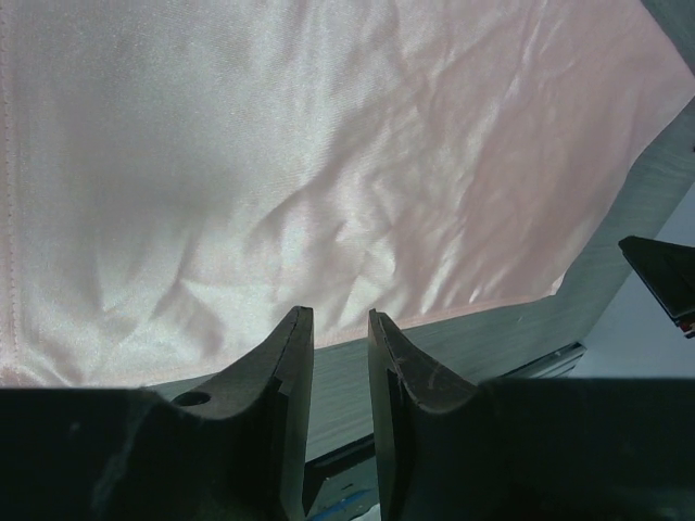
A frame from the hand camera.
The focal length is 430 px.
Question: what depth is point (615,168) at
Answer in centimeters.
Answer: 40.3cm.

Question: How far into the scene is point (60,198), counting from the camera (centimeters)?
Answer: 13.1cm.

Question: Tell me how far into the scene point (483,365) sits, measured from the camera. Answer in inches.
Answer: 18.5in.

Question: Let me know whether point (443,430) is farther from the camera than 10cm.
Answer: No.

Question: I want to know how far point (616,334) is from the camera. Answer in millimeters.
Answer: 757mm.

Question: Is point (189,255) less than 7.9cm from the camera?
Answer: No.

